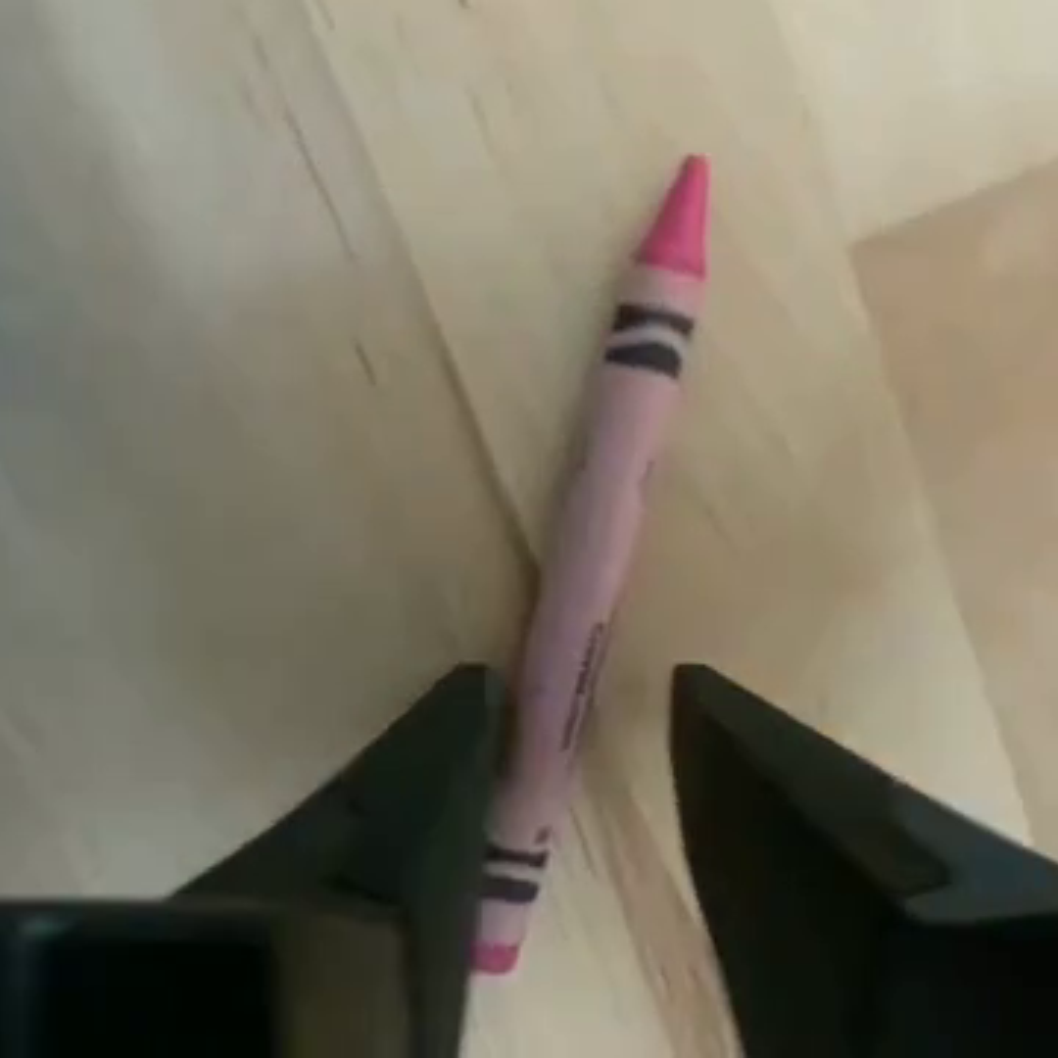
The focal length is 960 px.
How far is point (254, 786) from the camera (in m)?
0.105
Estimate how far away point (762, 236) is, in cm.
10.3
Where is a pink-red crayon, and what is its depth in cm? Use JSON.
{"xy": [645, 351], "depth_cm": 10.1}
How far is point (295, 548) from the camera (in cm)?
10.2
